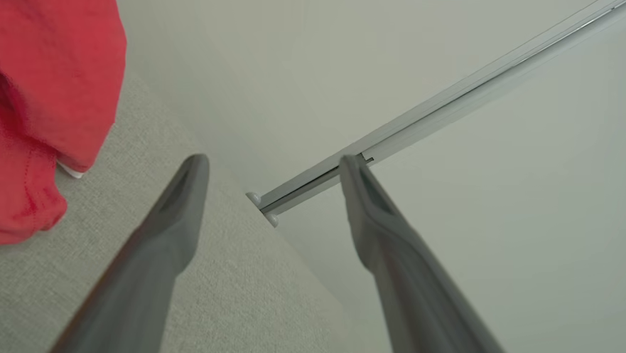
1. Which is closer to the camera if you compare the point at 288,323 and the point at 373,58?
the point at 288,323
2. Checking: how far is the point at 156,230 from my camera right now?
75 millimeters
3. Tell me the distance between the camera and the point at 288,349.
360 millimeters
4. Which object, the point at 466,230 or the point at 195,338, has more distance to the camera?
the point at 466,230
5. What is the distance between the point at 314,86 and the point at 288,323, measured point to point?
436 millimeters
